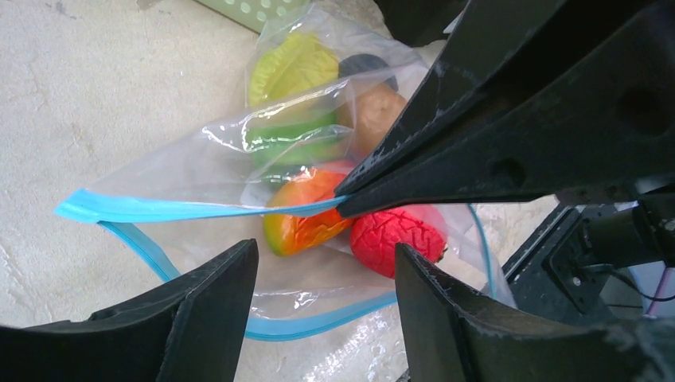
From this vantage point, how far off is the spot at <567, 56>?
6.5 cm
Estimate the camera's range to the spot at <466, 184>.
9.1 cm
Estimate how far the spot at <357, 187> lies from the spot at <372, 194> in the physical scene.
1.0 cm
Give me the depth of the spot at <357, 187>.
13.2 cm
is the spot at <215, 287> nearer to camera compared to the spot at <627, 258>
yes
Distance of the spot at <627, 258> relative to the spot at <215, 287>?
45.1 cm
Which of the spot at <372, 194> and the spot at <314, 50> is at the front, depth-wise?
the spot at <372, 194>
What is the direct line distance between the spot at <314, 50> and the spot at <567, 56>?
22.9 cm
